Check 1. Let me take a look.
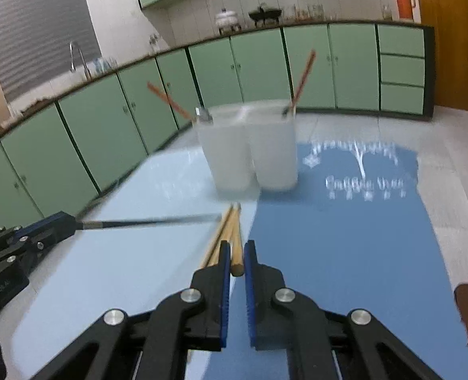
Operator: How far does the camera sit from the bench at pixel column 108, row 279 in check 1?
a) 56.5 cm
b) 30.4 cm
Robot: b)
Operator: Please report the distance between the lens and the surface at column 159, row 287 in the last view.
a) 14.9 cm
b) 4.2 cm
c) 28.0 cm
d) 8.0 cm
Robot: c)
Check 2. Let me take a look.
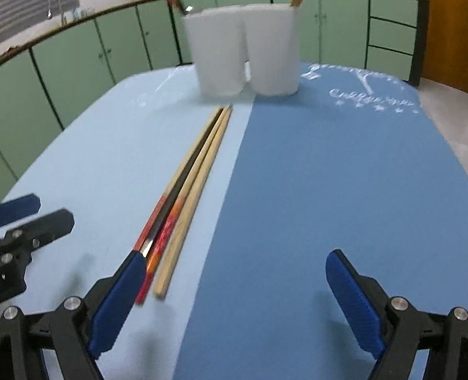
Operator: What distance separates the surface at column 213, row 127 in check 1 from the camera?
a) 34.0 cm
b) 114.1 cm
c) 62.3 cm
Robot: a)
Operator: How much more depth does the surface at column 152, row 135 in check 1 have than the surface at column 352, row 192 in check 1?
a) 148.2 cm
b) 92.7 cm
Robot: a)
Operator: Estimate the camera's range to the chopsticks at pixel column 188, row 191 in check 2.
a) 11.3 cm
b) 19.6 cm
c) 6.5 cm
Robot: b)
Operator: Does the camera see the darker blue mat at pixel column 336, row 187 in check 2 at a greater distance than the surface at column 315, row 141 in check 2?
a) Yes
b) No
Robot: b)
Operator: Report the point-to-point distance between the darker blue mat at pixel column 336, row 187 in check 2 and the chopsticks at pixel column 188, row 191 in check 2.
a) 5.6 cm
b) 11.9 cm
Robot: b)
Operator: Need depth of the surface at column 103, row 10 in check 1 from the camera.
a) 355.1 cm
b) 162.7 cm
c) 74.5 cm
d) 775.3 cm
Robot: b)
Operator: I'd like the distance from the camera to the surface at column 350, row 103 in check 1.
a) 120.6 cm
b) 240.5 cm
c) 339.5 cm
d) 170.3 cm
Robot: d)
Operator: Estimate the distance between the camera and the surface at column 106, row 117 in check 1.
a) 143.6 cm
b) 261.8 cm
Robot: a)
